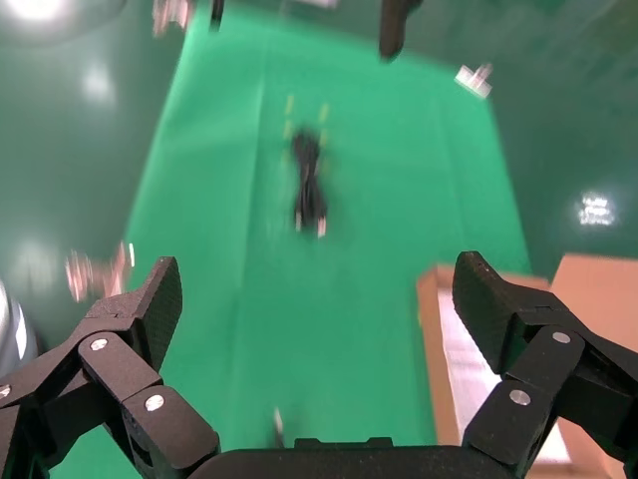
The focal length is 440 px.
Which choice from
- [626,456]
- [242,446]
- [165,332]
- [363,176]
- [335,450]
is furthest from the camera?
[363,176]

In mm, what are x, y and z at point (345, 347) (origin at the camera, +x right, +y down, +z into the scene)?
(31, 130, 526)

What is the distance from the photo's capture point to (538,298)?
0.121 metres

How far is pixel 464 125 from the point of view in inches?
32.68

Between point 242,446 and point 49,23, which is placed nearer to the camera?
point 242,446

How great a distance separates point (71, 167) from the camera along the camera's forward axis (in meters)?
0.534

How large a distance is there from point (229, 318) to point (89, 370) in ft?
1.365

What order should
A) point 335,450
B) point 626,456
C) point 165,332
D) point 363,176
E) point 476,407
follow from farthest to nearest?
1. point 363,176
2. point 476,407
3. point 165,332
4. point 626,456
5. point 335,450

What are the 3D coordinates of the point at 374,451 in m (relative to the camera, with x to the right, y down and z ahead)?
(0.009, 0.034, 0.069)

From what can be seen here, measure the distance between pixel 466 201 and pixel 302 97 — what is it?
31.9 centimetres

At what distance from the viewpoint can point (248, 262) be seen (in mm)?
544

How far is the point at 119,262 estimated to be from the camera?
0.492 meters

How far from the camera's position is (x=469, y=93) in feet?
2.939

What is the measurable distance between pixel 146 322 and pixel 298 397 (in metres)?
0.400

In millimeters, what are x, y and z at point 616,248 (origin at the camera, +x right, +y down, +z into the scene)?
(518, 17, 790)

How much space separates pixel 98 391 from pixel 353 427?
43.3cm

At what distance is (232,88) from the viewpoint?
0.692m

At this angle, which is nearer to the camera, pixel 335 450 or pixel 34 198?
pixel 335 450

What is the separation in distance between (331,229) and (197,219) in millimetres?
183

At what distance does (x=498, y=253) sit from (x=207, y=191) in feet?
1.462

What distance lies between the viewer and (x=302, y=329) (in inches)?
20.53

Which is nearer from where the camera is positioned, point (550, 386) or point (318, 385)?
point (550, 386)

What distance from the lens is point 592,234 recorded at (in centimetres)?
79.2
